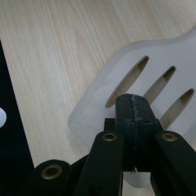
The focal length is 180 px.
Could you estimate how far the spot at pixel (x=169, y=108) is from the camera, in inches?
5.0
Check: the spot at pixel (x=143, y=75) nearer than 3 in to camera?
No
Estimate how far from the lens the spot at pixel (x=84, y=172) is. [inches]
2.1
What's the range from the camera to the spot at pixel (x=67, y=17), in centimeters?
16.2
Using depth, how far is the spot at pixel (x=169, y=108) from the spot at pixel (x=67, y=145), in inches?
3.2
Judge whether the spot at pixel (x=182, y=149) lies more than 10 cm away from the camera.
No
